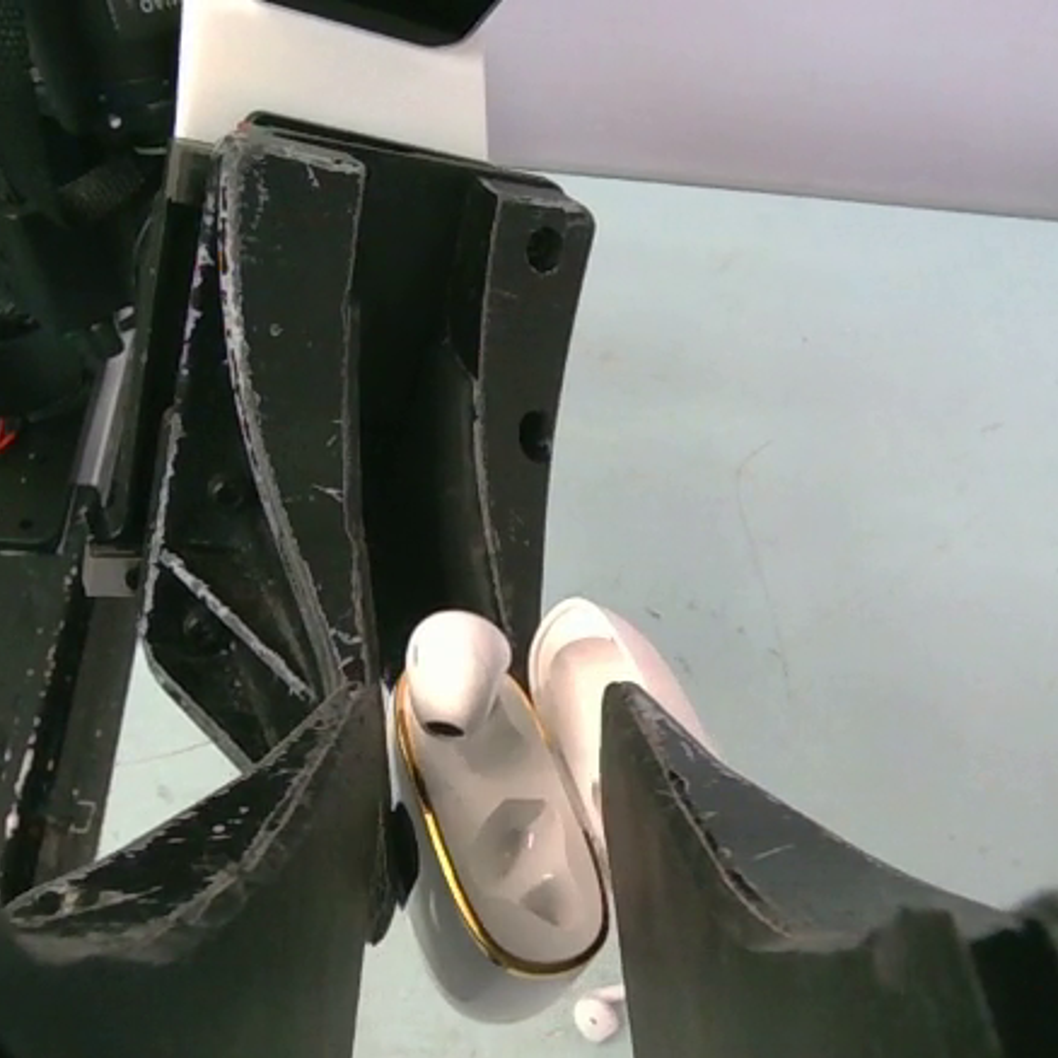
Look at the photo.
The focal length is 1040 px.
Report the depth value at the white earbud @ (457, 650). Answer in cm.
about 14.7cm
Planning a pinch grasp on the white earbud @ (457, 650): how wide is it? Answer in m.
about 0.014m
